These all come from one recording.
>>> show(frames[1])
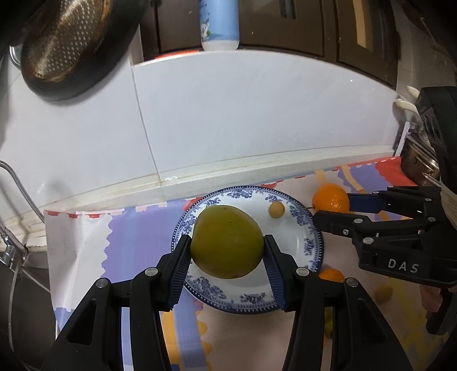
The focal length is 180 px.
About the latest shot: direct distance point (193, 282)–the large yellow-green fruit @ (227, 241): 14 cm
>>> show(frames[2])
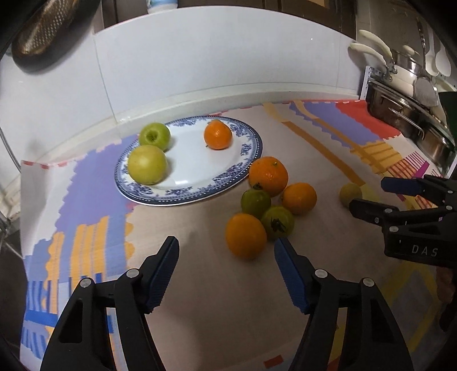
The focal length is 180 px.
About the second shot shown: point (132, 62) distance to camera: 21 cm
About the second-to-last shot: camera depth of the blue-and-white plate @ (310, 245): 22 cm
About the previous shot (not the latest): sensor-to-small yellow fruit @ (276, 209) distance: 27 cm
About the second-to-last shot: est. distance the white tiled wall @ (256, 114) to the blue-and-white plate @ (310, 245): 22 cm
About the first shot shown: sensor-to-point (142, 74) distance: 18 cm
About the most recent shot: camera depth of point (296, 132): 28 cm
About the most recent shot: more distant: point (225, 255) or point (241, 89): point (241, 89)
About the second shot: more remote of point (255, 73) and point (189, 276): point (255, 73)
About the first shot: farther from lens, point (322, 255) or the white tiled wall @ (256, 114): the white tiled wall @ (256, 114)
